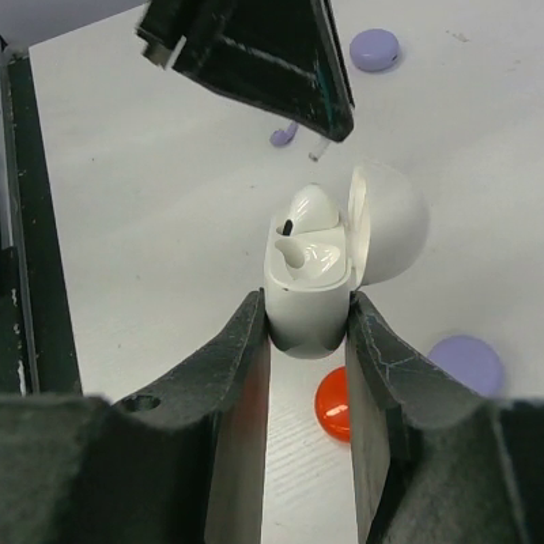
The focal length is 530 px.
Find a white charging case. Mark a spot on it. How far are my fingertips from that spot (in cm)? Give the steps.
Where the fingertips would meet: pixel (310, 301), depth: about 14.9 cm
White charging case: pixel (331, 253), depth: about 12.7 cm
Ahead = object depth - fingertip depth = 12.7 - 14.9 = -2.2 cm
Right of the fingertips: about 0.5 cm
Down from the fingertips: about -1.4 cm
Total distance = sqrt(ahead^2 + right^2 + down^2) = sqrt((-2.2)^2 + 0.5^2 + (-1.4)^2) = 2.7 cm
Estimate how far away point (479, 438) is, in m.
0.042
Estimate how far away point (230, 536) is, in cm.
7.5
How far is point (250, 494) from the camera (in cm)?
9.3
